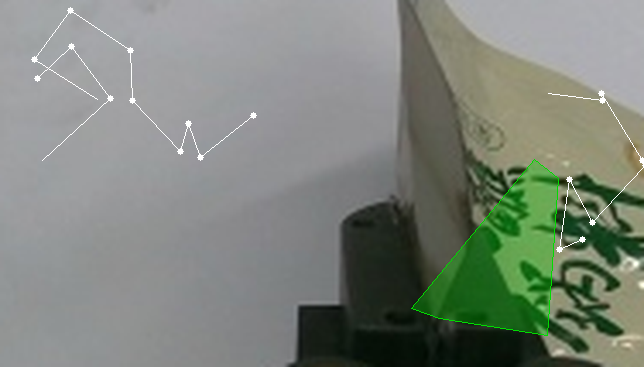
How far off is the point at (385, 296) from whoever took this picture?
Approximately 3.5 inches

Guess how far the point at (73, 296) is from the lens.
Approximately 7.1 inches

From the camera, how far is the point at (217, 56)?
Approximately 9.3 inches

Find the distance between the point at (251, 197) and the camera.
Approximately 7.9 inches

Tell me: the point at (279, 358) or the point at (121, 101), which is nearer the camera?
The point at (279, 358)

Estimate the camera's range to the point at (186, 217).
Approximately 7.7 inches

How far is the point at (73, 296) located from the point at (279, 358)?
Approximately 2.1 inches

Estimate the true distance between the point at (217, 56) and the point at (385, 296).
Approximately 6.4 inches

